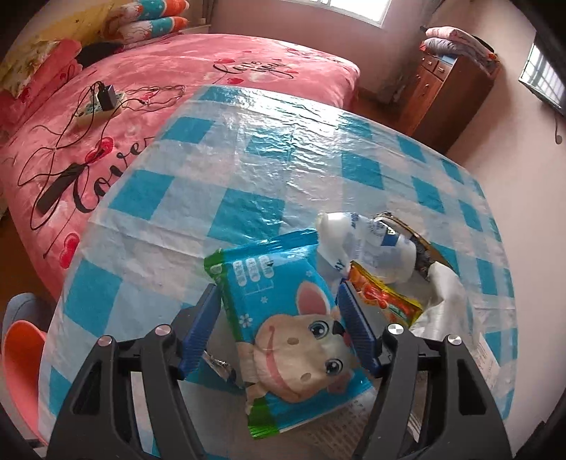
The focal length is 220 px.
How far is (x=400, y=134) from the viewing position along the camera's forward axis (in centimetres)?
33.4

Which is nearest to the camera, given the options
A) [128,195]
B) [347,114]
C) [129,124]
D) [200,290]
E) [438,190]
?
[200,290]

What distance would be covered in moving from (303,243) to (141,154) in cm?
21.9

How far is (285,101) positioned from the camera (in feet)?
1.019

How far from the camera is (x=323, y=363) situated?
86 millimetres

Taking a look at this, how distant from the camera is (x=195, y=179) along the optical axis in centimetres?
19.9

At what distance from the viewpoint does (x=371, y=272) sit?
15.8cm

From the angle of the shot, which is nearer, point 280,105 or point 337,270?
point 337,270

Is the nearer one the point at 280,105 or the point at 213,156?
the point at 213,156

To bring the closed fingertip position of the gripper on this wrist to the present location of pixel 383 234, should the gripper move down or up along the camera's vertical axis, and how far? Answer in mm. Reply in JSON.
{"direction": "up", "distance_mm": 32}

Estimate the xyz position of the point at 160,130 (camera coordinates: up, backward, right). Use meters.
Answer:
(0.134, -0.234, -0.157)

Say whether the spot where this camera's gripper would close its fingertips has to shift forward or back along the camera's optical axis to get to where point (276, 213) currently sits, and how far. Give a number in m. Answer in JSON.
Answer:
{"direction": "forward", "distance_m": 0.062}

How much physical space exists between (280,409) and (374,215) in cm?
19.5

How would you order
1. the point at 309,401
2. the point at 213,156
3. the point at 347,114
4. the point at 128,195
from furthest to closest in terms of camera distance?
the point at 347,114 > the point at 213,156 > the point at 128,195 > the point at 309,401

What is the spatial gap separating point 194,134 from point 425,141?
1.548 m

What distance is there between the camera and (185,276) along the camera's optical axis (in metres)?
0.150

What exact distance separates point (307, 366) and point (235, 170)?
0.614 feet

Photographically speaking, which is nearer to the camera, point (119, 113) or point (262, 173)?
point (262, 173)

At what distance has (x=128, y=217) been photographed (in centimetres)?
16.4

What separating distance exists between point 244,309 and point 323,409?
66 millimetres

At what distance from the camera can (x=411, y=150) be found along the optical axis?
0.313m

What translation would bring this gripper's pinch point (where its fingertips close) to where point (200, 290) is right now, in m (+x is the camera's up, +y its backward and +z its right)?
(-0.008, -0.016, -0.057)

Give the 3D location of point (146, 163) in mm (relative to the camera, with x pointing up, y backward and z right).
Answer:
(75, -200, -148)

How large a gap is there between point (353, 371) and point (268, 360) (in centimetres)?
4.2

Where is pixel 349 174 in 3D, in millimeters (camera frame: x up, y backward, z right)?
(67, -240, 82)

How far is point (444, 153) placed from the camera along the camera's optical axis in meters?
1.153

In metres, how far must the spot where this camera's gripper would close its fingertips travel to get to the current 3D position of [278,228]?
0.066
